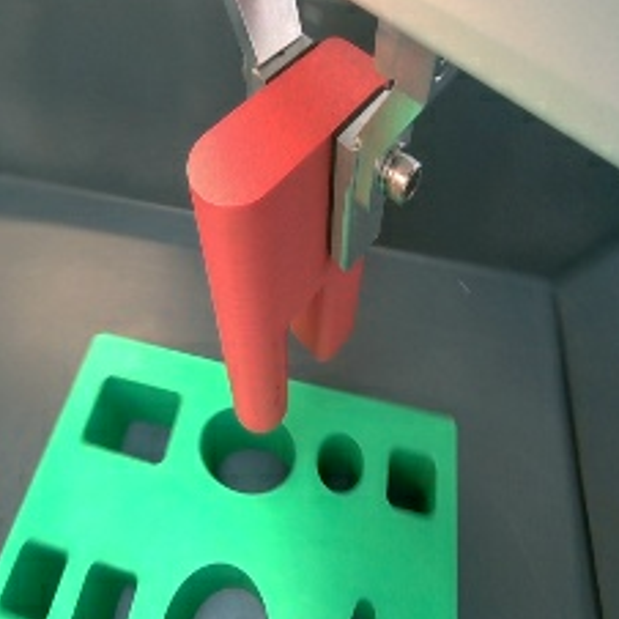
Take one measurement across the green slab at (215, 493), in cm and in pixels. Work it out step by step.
Real size ≈ 23.7 cm
Edges: (28, 493), (456, 493)
Apparent size = 456 − 28 = 428 px
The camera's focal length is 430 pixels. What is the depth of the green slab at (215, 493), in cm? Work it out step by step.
Depth = focal length × real size / apparent size = 430 × 23.7 / 428 = 23.8 cm
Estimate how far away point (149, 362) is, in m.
0.27
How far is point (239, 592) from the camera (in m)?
0.24
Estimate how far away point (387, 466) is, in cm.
24.2
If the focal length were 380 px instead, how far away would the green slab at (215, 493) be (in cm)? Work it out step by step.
Depth = focal length × real size / apparent size = 380 × 23.7 / 428 = 21.0 cm
